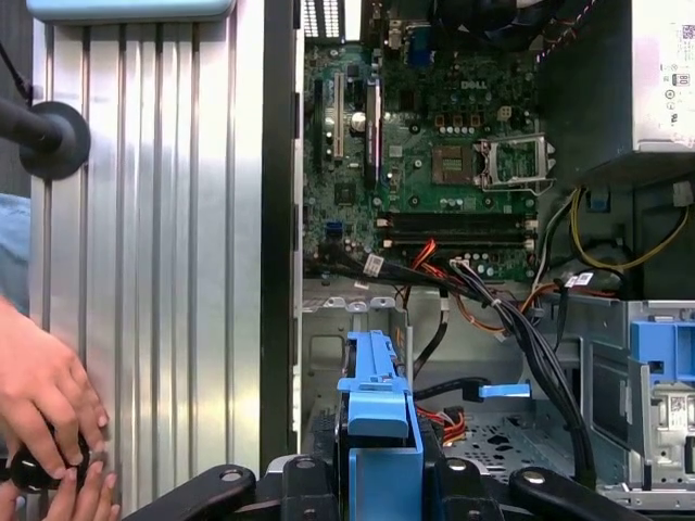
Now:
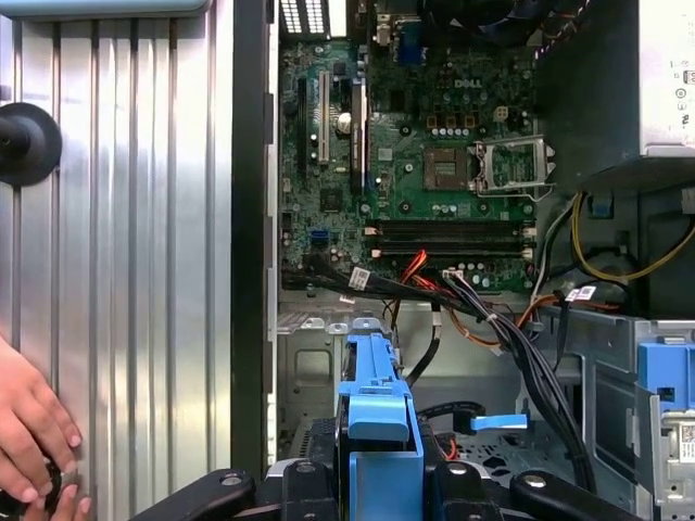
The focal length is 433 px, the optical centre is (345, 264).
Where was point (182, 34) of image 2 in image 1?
[205, 37]
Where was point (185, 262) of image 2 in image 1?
[206, 251]
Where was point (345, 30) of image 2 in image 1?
[359, 35]
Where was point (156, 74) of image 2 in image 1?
[180, 75]
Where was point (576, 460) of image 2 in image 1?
[574, 431]
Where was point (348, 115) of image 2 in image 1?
[361, 114]
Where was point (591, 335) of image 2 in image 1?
[588, 318]
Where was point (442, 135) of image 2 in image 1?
[449, 133]
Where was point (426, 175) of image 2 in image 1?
[434, 170]
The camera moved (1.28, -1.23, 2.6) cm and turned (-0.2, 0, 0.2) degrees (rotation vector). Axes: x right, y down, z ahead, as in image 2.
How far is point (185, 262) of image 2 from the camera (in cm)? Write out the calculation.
Same point in image 1: (206, 251)
Lens distortion: small
With the camera's turn undone = (206, 251) rotated by (0.2, 0, -0.2) degrees = (206, 250)
Disparity in x = 206 − 185 = 21 px
Pixels from centre = 206 − 345 = -139 px
Depth = (focal length × move right − pixels from centre × move ahead) / disparity = (433 × 1.28 − (-139) × 2.6) / 21 = (554.24 − (-361.4)) / 21 = 915.64 / 21 = 43.6 cm
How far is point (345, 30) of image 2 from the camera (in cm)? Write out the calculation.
Same point in image 1: (359, 35)
Lens distortion: small
With the camera's turn undone = (359, 35) rotated by (0.2, 0, -0.2) degrees = (358, 33)
Disparity in x = 358 − 345 = 13 px
Pixels from centre = 358 − 345 = 13 px
Depth = (focal length × move right − pixels from centre × move ahead) / disparity = (433 × 1.28 − 13 × 2.6) / 13 = (554.24 − 33.8) / 13 = 520.44 / 13 = 40.0 cm
